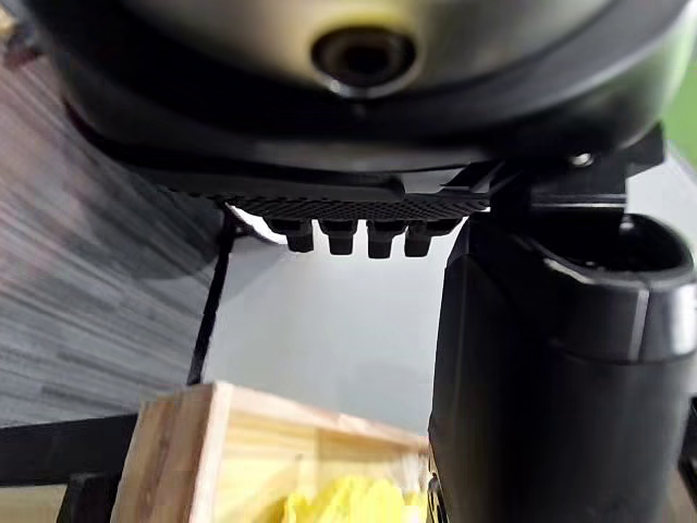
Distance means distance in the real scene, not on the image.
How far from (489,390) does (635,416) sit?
2.0cm

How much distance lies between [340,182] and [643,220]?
1.97 inches

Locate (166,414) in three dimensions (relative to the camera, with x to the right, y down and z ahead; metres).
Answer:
(-0.109, 0.075, 0.179)

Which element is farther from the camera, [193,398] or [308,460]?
[308,460]

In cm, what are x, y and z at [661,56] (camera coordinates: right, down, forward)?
(3.5, -2.6, 3.6)

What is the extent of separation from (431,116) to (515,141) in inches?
0.50

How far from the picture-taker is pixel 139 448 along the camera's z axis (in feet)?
0.566

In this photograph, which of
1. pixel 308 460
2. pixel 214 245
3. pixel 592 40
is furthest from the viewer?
pixel 214 245

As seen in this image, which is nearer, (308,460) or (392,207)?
(392,207)

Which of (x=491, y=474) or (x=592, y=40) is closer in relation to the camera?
(x=592, y=40)

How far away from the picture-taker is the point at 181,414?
0.174 metres

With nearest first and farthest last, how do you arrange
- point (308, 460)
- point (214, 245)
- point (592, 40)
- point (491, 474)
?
point (592, 40)
point (491, 474)
point (308, 460)
point (214, 245)

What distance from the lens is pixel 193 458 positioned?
161mm

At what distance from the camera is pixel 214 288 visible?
111.0cm

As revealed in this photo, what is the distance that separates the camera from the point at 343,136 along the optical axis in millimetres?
46

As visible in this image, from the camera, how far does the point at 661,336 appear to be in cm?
4.0

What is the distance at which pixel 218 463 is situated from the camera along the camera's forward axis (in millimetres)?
166

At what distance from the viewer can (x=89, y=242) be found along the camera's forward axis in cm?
78.3

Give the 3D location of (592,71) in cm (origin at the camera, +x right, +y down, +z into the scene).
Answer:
(2.7, -2.4, 3.8)

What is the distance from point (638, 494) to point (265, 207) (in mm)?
85

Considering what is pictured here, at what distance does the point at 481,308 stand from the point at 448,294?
0.061 feet

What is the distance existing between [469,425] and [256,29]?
0.070m

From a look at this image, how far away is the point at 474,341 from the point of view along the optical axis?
0.204 feet
